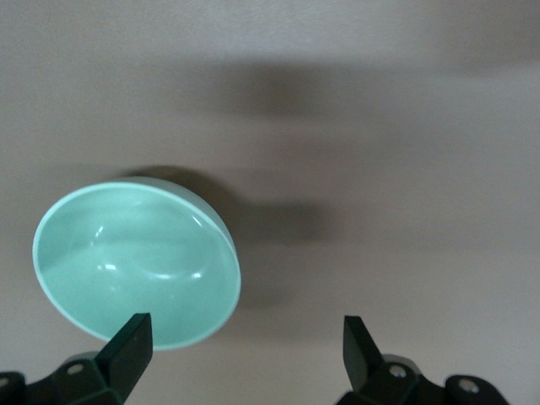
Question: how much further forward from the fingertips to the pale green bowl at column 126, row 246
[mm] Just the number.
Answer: 99

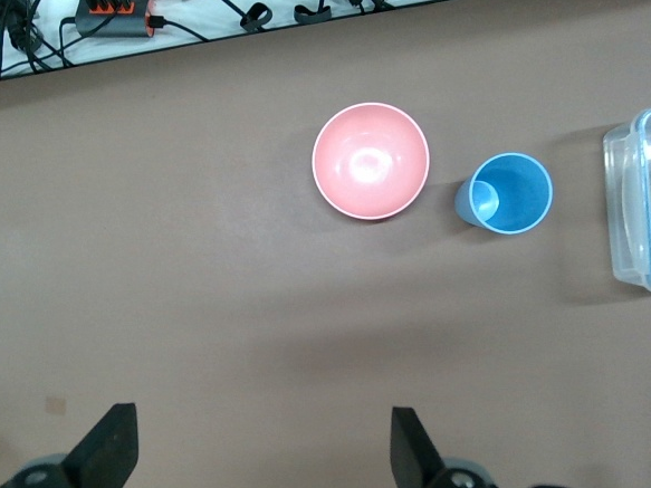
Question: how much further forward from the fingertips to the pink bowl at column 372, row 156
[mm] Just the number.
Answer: 397

